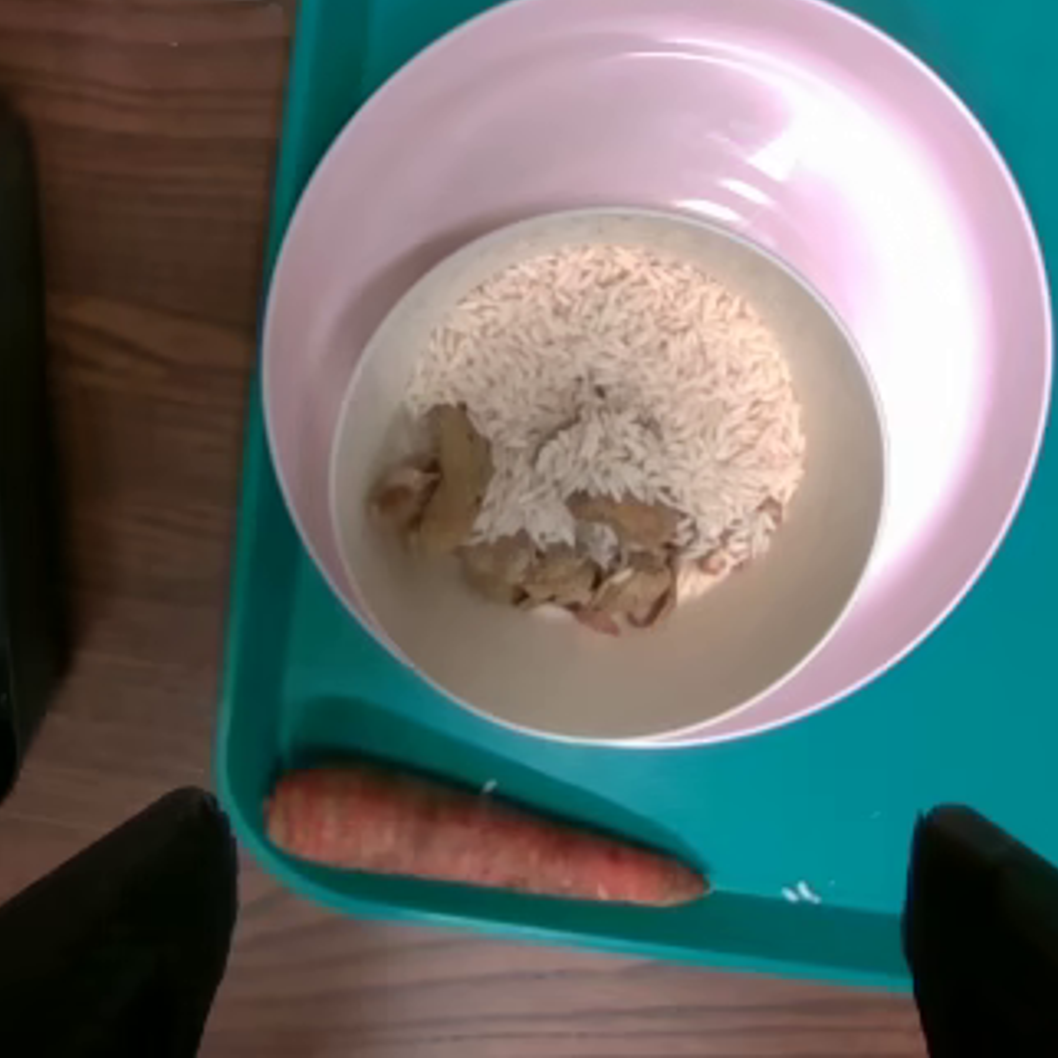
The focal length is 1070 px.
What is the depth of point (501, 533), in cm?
25.0
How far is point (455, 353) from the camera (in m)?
0.249
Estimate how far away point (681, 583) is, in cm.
27.4
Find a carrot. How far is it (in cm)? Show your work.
Location: (363, 816)
Opposite edges: (271, 798), (701, 893)
Size in pixels = √((701 - 271)² + (893 - 798)²) = 440 px
True size ≈ 12.4 cm
Distance from the camera = focal length · true size / size in pixels = 1070 · 12.4 / 440 = 30.2 cm
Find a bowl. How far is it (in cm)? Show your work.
Location: (560, 681)
Opposite edges: (340, 425), (880, 526)
Size in pixels = √((880 - 340)² + (526 - 425)²) = 549 px
True size ≈ 12.1 cm
Distance from the camera = focal length · true size / size in pixels = 1070 · 12.1 / 549 = 23.6 cm
